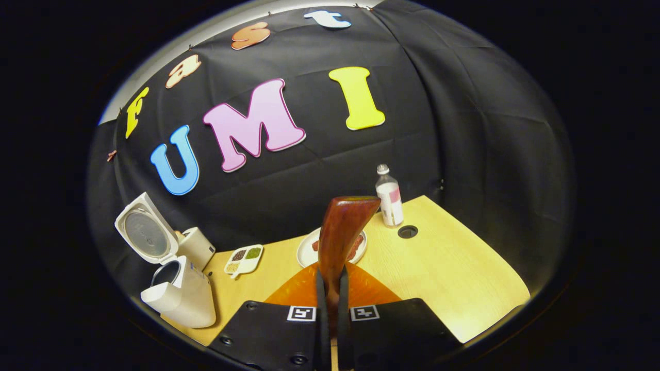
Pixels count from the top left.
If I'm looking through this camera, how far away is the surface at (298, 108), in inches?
21 inches

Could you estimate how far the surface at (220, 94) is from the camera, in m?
0.44 metres

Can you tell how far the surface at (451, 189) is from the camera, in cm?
66 centimetres

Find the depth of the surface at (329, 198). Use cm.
66 centimetres

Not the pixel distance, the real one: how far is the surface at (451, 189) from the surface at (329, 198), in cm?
61 centimetres

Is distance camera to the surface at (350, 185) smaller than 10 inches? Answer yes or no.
no

